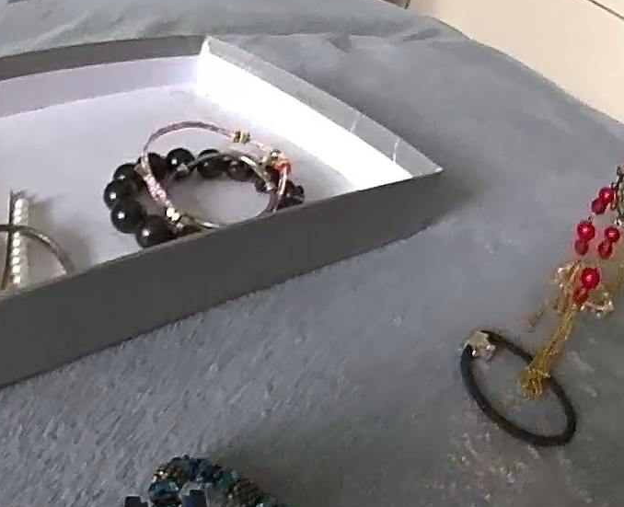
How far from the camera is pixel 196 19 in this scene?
0.558 meters

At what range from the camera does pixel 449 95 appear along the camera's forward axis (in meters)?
0.534

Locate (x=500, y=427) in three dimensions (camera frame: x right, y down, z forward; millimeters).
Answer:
(70, 58, 190)

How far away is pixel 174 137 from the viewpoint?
0.296 m

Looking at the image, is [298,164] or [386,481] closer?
[386,481]

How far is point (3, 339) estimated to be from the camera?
0.430 ft

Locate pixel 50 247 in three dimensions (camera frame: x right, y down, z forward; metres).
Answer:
(-0.097, -0.005, 0.198)

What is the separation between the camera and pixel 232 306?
0.654 feet

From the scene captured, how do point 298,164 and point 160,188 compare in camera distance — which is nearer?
point 160,188

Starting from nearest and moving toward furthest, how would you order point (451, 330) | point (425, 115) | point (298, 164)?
point (451, 330)
point (298, 164)
point (425, 115)

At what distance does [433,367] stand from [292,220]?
74 mm

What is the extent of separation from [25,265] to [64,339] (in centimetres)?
5.1

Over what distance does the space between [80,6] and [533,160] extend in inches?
18.18

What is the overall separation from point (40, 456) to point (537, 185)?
38.4 cm

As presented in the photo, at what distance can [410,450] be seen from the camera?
0.170 meters

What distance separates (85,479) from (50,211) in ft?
0.422

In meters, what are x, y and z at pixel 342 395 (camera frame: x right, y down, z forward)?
(0.011, 0.045, 0.180)

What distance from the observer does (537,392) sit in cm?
21.1

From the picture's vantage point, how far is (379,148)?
0.292 m

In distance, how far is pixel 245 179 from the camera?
27.0cm

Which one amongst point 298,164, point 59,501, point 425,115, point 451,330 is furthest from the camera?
point 425,115

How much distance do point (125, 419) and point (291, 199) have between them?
5.10 inches

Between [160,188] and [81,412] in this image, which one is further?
[160,188]
